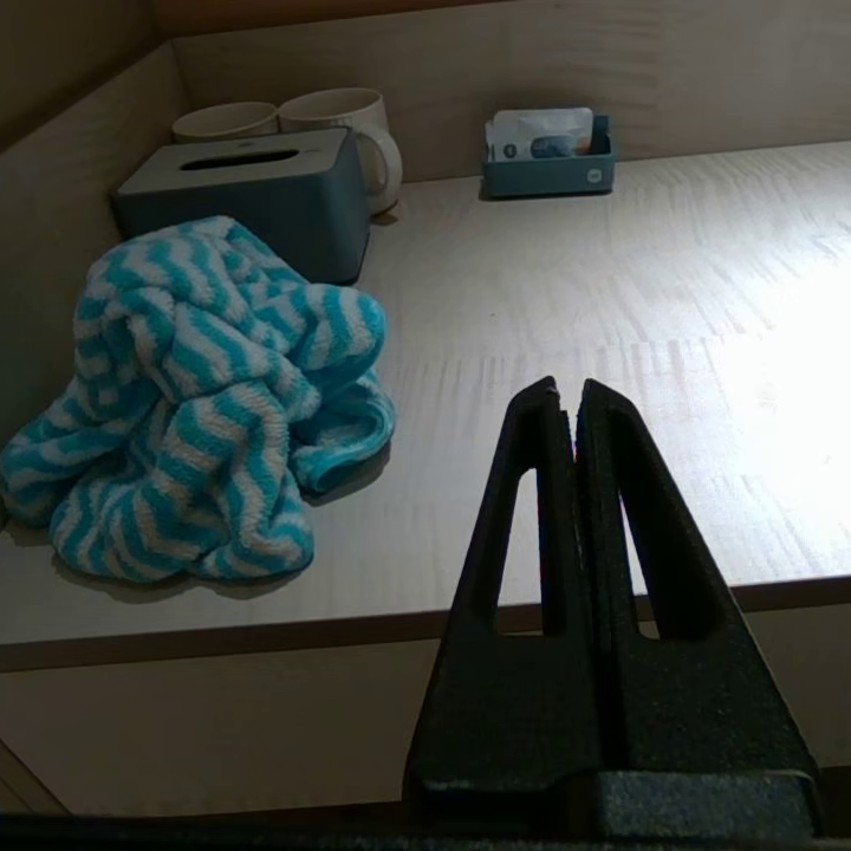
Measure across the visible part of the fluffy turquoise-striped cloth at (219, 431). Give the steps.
Physical size ≈ 13.0 cm
Endpoints: (76, 350), (325, 491)
Size in the image = sqrt((325 - 76)^2 + (491 - 350)^2) = 286 px
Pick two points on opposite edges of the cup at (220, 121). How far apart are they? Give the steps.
Physical size ≈ 8.5 cm
Endpoints: (171, 128), (277, 114)
Size in the image = sqrt((277 - 171)^2 + (128 - 114)^2) = 107 px
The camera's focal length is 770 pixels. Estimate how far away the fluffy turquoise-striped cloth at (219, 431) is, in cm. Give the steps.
Depth = focal length * physical size / size in the image = 770 * 13.0 / 286 = 35.0 cm
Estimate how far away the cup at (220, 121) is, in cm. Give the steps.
Depth = focal length * physical size / size in the image = 770 * 8.5 / 107 = 61.2 cm
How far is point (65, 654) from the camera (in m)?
0.34
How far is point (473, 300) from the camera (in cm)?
54.3
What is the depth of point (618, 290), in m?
0.54
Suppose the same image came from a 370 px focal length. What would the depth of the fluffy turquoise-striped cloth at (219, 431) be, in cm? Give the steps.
Depth = focal length * physical size / size in the image = 370 * 13.0 / 286 = 16.8 cm
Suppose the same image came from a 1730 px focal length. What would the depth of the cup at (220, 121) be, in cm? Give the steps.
Depth = focal length * physical size / size in the image = 1730 * 8.5 / 107 = 137.4 cm
